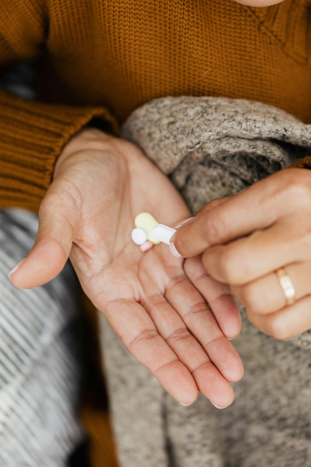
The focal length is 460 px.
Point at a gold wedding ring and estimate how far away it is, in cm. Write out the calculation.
Position in the image: (286, 286)
Endpoints: (279, 268), (292, 303)
Size in pixels = √((292 − 279)² + (303 − 268)²) = 37 px
Actual size ≈ 1.6 cm
Depth = focal length × actual size ÷ size in pixels = 460 × 1.6 ÷ 37 = 19.9 cm
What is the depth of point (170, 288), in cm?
24.5
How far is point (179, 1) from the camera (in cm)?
24.9
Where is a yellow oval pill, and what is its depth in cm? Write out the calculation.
Position in the image: (147, 225)
Endpoints: (139, 212), (157, 243)
Size in pixels = √((157 − 139)² + (243 − 212)²) = 36 px
Actual size ≈ 2.1 cm
Depth = focal length × actual size ÷ size in pixels = 460 × 2.1 ÷ 36 = 26.8 cm
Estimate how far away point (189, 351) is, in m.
0.220
